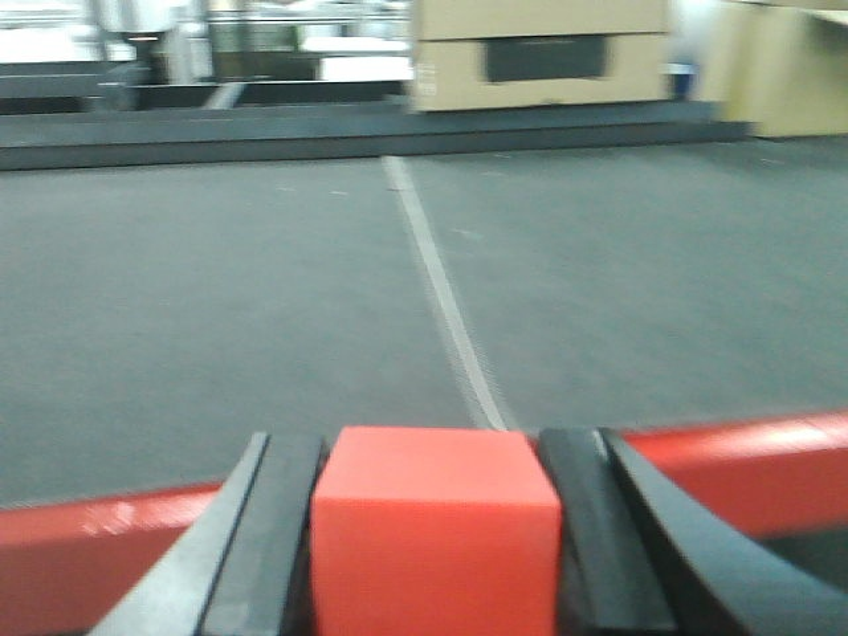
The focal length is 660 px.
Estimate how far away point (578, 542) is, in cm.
8.4
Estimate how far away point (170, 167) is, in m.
1.230
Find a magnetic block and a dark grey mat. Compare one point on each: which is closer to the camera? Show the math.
Magnetic block: at (436, 531), depth ≈ 8.8 cm
Dark grey mat: at (240, 293), depth ≈ 77.2 cm
Depths: 8.8 < 77.2
Answer: magnetic block
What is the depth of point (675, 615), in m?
0.075
